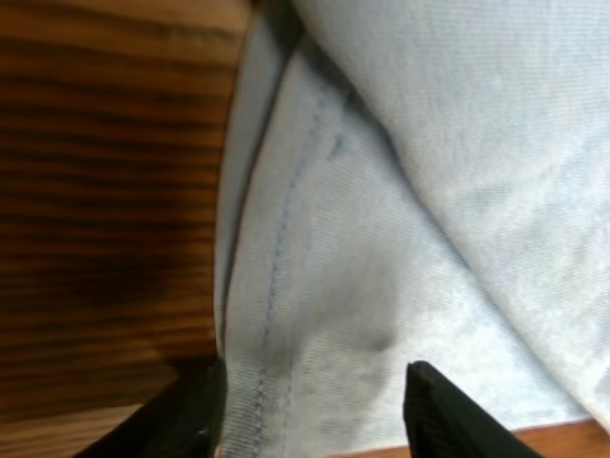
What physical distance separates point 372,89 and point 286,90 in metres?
0.017

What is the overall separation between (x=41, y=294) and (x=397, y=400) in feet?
0.295

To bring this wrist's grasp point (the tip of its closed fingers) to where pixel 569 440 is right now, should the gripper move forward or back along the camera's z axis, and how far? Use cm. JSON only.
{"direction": "forward", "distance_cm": 5.2}

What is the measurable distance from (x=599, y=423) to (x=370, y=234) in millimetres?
128

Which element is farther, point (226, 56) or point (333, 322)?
point (333, 322)

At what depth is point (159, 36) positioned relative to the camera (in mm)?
71

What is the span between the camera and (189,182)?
8.0cm

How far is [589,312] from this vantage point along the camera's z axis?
0.401 feet

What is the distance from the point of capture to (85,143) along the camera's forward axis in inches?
2.90

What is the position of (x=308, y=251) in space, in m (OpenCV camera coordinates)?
(0.001, 0.005, 0.090)

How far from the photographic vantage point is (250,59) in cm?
7.6

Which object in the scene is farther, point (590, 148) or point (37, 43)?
point (590, 148)

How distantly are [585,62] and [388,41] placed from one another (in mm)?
51

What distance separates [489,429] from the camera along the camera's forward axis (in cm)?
6.2

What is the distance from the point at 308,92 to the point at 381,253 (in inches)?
1.55

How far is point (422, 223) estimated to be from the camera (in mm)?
95

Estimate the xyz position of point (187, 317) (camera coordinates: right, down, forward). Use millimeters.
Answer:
(-25, 19, 89)

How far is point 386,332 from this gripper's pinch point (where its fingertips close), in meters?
0.022

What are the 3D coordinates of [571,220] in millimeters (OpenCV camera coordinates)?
(72, -2, 108)

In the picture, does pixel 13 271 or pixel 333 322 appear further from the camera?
pixel 333 322

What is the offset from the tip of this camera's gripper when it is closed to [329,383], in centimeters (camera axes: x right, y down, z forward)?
(0.5, 0.5, 0.9)

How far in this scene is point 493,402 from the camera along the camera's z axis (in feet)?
0.416

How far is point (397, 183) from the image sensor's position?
0.297ft

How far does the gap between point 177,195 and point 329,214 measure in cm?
3.1

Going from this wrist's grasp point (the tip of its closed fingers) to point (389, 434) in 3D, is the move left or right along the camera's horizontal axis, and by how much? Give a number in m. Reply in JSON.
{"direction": "right", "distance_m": 0.023}
